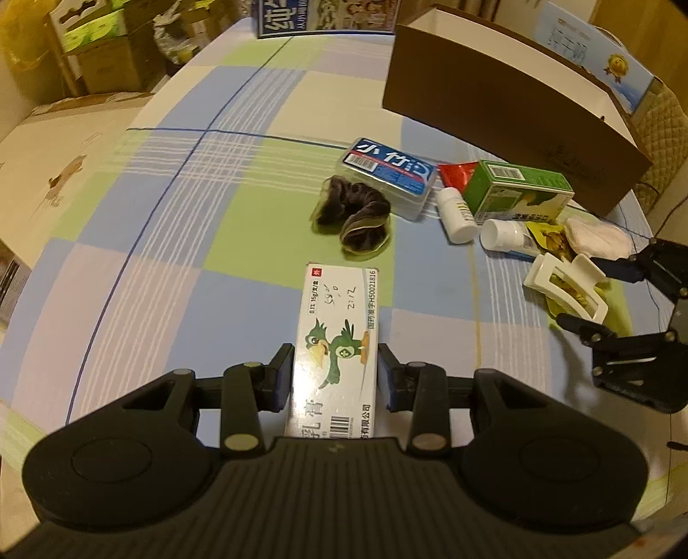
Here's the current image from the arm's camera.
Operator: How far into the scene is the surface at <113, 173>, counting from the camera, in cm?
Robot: About 27.8 cm.
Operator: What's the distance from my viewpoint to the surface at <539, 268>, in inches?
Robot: About 8.9 in from the camera.
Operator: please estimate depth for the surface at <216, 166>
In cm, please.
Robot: Estimated at 29.1 cm.
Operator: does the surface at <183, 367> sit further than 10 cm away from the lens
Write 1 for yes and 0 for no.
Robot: 1
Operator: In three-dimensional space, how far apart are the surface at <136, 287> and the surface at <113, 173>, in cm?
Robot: roughly 15.9 cm
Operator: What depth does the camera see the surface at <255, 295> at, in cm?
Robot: That's 22.6 cm.
